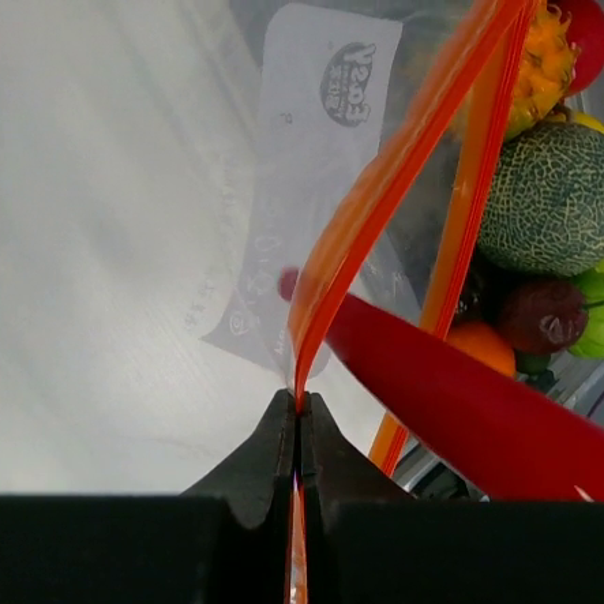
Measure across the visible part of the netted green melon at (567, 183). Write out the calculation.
Real size ~ 10.3 cm
Edges: (543, 274), (583, 127)
Apparent size = sqrt((583 - 543)**2 + (274 - 127)**2) = 152 px
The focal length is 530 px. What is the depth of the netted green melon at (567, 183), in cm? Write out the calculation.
Distance from the camera = focal length * real size / apparent size = 530 * 10.3 / 152 = 35.9 cm
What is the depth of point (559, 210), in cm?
35.2
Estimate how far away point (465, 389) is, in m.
0.13
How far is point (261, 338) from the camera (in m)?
0.38
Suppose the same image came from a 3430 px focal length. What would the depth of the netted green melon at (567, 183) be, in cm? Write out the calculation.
Distance from the camera = focal length * real size / apparent size = 3430 * 10.3 / 152 = 232.4 cm
